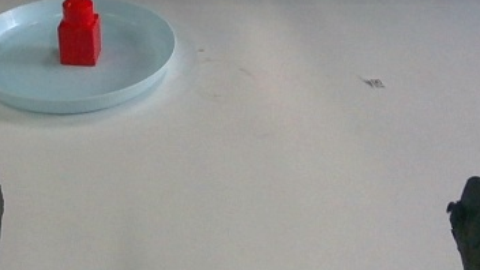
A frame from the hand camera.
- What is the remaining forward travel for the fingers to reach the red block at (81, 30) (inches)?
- The forward distance from the fingertips along the gripper's pointing direction to the red block at (81, 30) is 13.1 in.
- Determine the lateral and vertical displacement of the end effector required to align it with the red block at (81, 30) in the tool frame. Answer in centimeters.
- To line the gripper up with the red block at (81, 30) in its own frame, it should move 9.6 cm to the left and 13.5 cm down.
